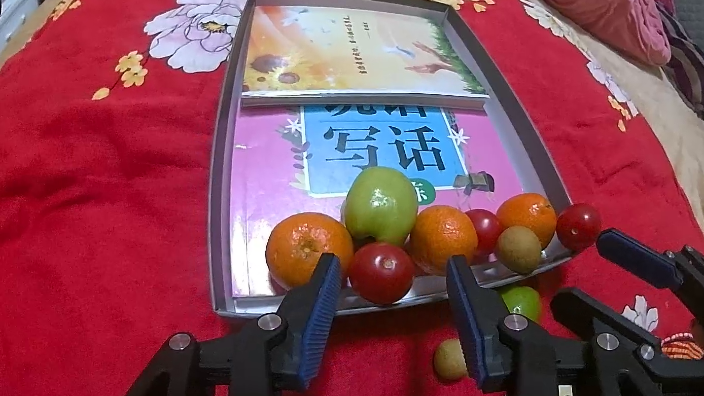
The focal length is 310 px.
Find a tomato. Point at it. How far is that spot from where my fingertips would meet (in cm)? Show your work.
Where the fingertips would meet: pixel (395, 263), depth: about 13.1 cm
Tomato: pixel (381, 274), depth: about 12.4 cm
Forward = object depth - fingertip depth = 12.4 - 13.1 = -0.7 cm
Right of the fingertips: about -0.6 cm
Down from the fingertips: about 0.3 cm
Straight-line distance = sqrt(forward^2 + right^2 + down^2) = sqrt((-0.7)^2 + (-0.6)^2 + 0.3^2) = 1.0 cm
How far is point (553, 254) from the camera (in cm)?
18.4
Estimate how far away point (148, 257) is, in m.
0.130
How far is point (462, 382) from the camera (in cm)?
15.0
